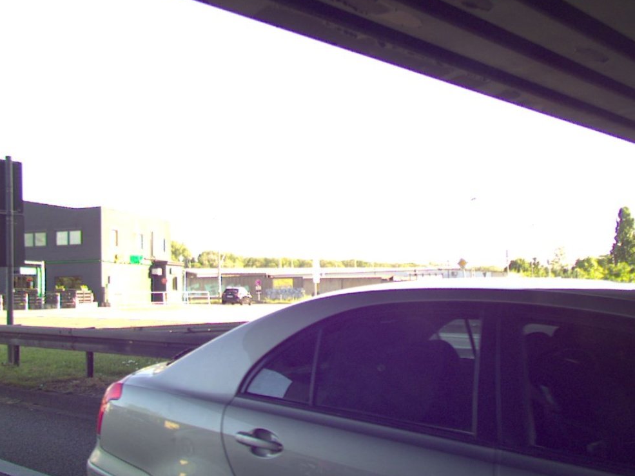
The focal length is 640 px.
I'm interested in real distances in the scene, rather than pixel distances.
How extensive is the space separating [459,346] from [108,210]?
4801 centimetres

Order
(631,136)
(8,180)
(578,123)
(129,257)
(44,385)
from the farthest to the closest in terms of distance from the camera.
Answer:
(129,257)
(631,136)
(578,123)
(8,180)
(44,385)

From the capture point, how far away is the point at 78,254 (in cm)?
4794

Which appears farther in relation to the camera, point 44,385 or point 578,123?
point 578,123

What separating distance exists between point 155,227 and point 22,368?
45.6m

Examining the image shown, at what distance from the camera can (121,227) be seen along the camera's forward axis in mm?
50225

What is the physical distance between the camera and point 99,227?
4773 cm

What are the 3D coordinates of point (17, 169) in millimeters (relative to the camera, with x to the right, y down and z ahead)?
(-5273, -1167, 11283)

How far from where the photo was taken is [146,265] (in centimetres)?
5382

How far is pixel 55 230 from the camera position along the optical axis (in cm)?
4854

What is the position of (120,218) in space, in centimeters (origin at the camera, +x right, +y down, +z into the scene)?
(-1552, -150, 5057)

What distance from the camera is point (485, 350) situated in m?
3.30

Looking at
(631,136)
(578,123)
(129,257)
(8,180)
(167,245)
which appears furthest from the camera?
(167,245)

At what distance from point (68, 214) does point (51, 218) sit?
1.51 metres

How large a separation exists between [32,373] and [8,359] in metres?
3.07

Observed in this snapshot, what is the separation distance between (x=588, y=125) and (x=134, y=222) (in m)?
42.8

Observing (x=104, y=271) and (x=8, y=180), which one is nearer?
(x=8, y=180)

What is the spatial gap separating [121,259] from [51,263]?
5093 mm

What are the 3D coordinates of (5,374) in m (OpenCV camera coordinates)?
(-4.63, 1.97, 9.35)

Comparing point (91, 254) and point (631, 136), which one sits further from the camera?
point (91, 254)

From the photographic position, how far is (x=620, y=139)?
16.2m

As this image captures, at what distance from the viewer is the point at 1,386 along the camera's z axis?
857 centimetres

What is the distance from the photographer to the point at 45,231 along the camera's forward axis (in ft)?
161
